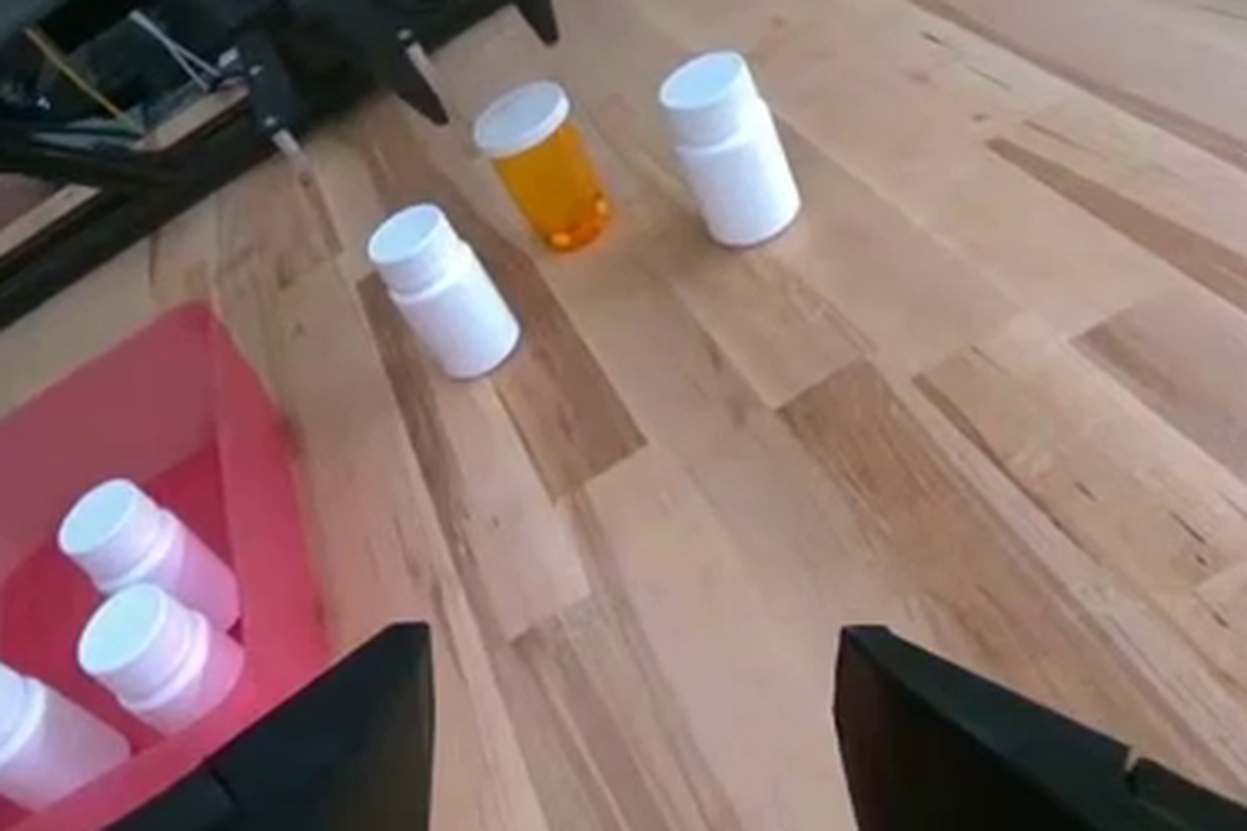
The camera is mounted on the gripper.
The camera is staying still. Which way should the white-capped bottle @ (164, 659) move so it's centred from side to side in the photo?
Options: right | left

right

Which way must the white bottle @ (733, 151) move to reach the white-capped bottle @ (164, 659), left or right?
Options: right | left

left

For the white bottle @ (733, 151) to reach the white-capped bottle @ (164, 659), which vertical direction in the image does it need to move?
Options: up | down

down

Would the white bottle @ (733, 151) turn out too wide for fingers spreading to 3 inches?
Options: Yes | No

No

